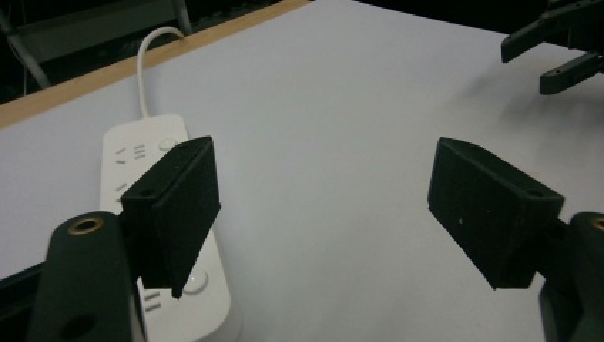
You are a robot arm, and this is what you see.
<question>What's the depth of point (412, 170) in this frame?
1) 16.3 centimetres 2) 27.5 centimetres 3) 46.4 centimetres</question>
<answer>2) 27.5 centimetres</answer>
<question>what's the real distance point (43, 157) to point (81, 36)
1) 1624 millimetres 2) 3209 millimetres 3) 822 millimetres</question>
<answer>1) 1624 millimetres</answer>
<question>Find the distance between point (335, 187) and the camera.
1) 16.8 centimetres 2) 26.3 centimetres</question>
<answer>2) 26.3 centimetres</answer>
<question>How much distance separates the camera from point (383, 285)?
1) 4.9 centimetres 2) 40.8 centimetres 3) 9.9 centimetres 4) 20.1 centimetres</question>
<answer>4) 20.1 centimetres</answer>
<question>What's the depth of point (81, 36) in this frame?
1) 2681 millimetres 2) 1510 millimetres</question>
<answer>2) 1510 millimetres</answer>
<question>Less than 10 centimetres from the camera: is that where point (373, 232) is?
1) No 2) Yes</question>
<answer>1) No</answer>
